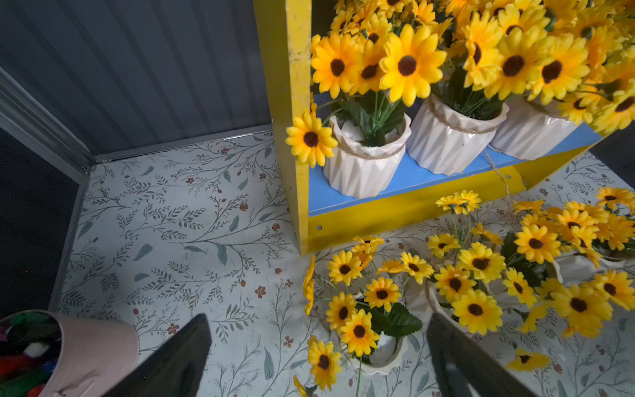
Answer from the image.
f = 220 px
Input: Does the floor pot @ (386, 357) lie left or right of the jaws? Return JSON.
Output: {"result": "right"}
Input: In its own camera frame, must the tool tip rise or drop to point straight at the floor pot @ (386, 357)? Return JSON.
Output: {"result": "down"}
